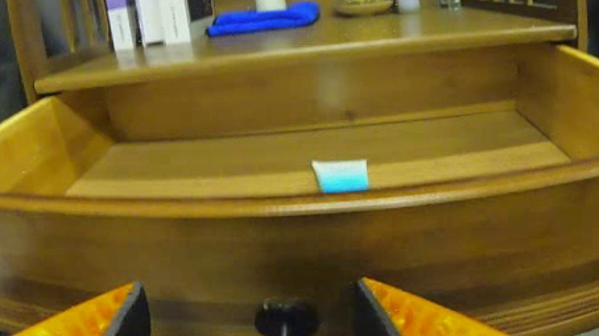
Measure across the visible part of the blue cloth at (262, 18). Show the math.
True span ≈ 14.3 cm
Opposite edges: (210, 25), (318, 12)
Span in pixels = sqrt((318 - 210)^2 + (25 - 12)^2) = 109 px
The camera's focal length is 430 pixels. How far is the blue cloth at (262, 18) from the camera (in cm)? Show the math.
Distance = focal length * true span / span in pixels = 430 * 14.3 / 109 = 56.4 cm
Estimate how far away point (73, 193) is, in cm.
40.8
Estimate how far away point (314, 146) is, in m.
0.440
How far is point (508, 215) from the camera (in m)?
0.122
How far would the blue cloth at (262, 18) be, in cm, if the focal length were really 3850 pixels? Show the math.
Distance = focal length * true span / span in pixels = 3850 * 14.3 / 109 = 505.1 cm
